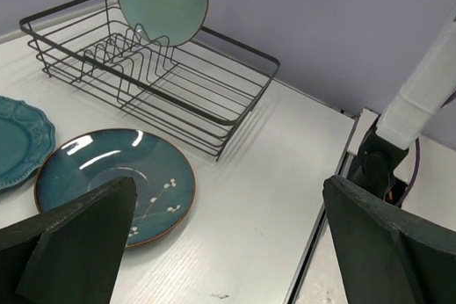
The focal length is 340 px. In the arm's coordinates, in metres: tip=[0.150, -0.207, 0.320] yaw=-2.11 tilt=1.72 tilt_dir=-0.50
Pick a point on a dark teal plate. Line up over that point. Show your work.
Dark teal plate: at (102, 155)
Spot straight below the gripper: below the picture
Gap right in the picture ≈ -0.139 m
Gap up in the picture ≈ 0.273 m
Picture right, in the arm's axes = (cos(yaw), sin(yaw)) = (cos(-2.11), sin(-2.11)) = (-0.513, -0.858)
Picture up, in the arm's axes = (-sin(yaw), cos(yaw)) = (0.858, -0.513)
Move = gap right × picture right + gap up × picture up = -0.139 × (-0.513, -0.858) + 0.273 × (0.858, -0.513) = (0.306, -0.021) m
Target = tip + move = (0.150, -0.207) + (0.306, -0.021) = (0.456, -0.228) m
Distance to move = √(0.306² + (-0.021)²) = 0.307 m
Already lined up (within 0.02 m)? 0.307 ≥ 0.02, so no
